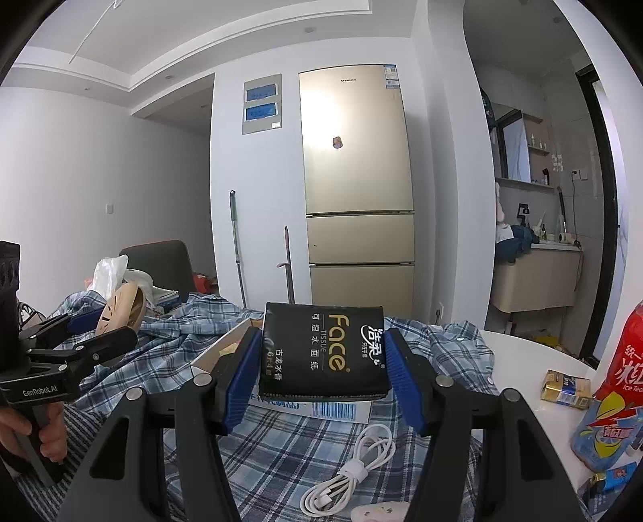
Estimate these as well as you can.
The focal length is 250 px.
> What distance is there between the spot at pixel (277, 467) and the spot at pixel (404, 179) (metres)? No need to be exact. Just the number.
1.2
> Work out how far the spot at pixel (277, 467) is from the camera's viewpoint. Report lengths in metres. No need to be exact. Just the number.
0.2
> Determine the distance from the spot at pixel (435, 141) to the spot at pixel (491, 327). Report lengths in metres. No need to be exact. Just the number.
1.4
> Is the spot at pixel (431, 217) more than 0.8 m from where the picture was taken? True or false?
True
> Is the spot at pixel (404, 179) more distant from the camera than 0.79 m? True or false?
True
> Compute the norm of the vector from the spot at pixel (185, 152) to the spot at pixel (431, 217). Report lengths in metres. No need to be exact. Just the number.
3.3
